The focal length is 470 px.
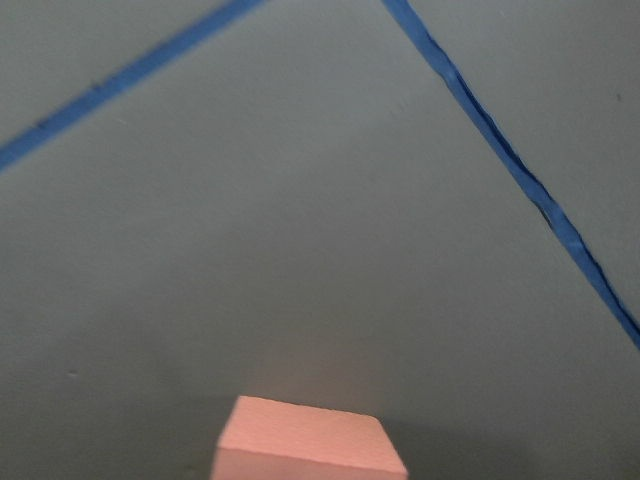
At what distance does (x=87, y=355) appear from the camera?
0.196 metres

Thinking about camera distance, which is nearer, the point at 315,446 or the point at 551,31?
the point at 315,446

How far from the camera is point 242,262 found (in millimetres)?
203

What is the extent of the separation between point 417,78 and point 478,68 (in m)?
0.029

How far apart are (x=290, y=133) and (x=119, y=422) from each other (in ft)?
0.472

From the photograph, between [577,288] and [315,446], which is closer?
[315,446]

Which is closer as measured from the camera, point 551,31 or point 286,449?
point 286,449

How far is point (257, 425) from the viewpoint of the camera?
0.165 metres

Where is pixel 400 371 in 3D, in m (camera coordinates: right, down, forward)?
(0.035, 0.056, 0.203)

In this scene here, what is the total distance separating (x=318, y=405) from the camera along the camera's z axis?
0.200m

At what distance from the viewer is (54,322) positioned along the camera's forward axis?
196 millimetres

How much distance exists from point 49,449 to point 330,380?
4.75 inches

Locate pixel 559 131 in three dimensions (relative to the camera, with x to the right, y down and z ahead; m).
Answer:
(0.111, -0.052, 0.215)

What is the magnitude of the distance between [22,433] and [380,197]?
0.182 metres

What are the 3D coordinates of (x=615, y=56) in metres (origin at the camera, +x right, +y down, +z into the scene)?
(0.140, -0.088, 0.219)

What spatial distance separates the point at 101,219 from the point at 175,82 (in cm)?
6.9

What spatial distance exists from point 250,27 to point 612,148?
176mm

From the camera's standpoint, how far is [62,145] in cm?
20.2

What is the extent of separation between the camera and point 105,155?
203 mm

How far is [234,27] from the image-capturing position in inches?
8.29

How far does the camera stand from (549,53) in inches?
8.56
